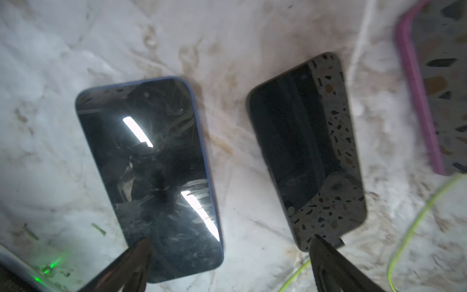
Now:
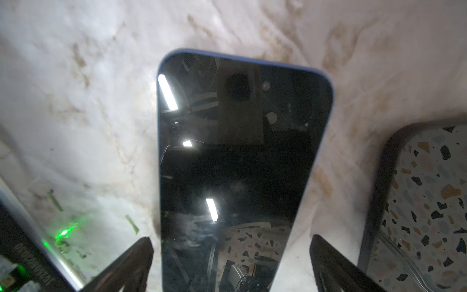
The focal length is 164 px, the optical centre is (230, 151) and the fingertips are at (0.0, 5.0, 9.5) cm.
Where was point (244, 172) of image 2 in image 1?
[156, 154]
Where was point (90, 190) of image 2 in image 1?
[56, 213]
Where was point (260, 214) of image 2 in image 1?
[183, 181]
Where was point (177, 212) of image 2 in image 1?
[124, 202]
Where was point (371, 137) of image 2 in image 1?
[237, 104]
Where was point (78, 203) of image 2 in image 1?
[50, 227]
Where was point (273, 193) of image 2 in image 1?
[183, 162]
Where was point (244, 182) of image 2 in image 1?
[161, 161]
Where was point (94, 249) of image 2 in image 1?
[75, 263]
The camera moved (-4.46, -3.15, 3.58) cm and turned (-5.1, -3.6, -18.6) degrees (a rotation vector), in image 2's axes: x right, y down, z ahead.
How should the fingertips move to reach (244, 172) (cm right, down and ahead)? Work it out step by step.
Same point in image 1: (156, 154)
Lens distortion: small
Corrected for the turn = (156, 154) rotated by (5.1, 3.6, 18.6) degrees = (173, 118)
Parallax in x = 173 - 244 = -71 px
Pixels from centre = 173 - 230 = -57 px
Depth = (focal length · move right - pixels from centre · move ahead) / parallax = (164 · (-4.46) - (-57) · 3.58) / (-71) = (-731.44 - (-204.06)) / (-71) = -527.38 / (-71) = 7.4 cm
Right of the camera = (x - centre x) · depth / focal length = (244 - 230) · 7.4 / 164 = 0.6 cm
Down from the camera = (y - centre y) · depth / focal length = (172 - 151) · 7.4 / 164 = 0.9 cm
Offset = (right, down, depth) - fingertips = (0.6, 0.9, 7.4) - (0.0, 5.0, 9.5) = (0.6, -4.1, -2.1) cm
If I closed now, would that point be between the fingertips? no
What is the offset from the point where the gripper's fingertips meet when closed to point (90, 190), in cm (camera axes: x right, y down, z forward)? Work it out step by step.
Same point in image 1: (56, 213)
Lens distortion: small
Corrected for the turn = (56, 213) rotated by (5.1, 3.6, 18.6) degrees = (71, 142)
Parallax in y = 142 - 190 = -48 px
Pixels from centre = 142 - 151 = -9 px
Depth = (focal length · move down - pixels from centre · move ahead) / parallax = (164 · (-3.15) - (-9) · 3.58) / (-48) = (-516.6 - (-32.22)) / (-48) = -484.38 / (-48) = 10.1 cm
Right of the camera ≈ -8.7 cm
Down from the camera ≈ 2.2 cm
Offset = (right, down, depth) - fingertips = (-8.7, 2.2, 10.1) - (0.0, 5.0, 9.5) = (-8.7, -2.8, 0.6) cm
If I closed now, would that point be between the fingertips? no
